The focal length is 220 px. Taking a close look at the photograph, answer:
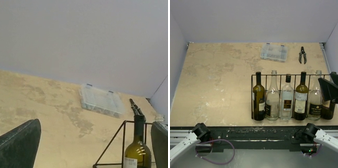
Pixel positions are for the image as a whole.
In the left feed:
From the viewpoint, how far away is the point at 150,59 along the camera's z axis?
116.6 centimetres

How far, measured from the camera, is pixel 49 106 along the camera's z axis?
2.818 ft

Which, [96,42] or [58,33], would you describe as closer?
[58,33]

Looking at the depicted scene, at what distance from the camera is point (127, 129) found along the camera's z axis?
37.74 inches

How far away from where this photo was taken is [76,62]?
1.03 meters

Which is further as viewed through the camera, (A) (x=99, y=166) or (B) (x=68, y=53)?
(B) (x=68, y=53)

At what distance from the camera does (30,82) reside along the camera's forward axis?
932 millimetres

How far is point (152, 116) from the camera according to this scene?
1.16 metres

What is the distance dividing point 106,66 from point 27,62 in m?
0.38

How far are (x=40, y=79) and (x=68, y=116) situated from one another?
22.6 cm

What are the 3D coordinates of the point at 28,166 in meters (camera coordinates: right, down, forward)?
(-0.031, 0.046, 0.127)

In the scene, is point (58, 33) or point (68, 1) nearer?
point (68, 1)

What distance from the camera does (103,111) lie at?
97.4 cm

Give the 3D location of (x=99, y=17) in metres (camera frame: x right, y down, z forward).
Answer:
(0.069, -0.276, 0.934)

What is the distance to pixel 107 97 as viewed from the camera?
3.442 ft

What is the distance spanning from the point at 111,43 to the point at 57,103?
0.37m

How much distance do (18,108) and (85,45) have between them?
1.322ft
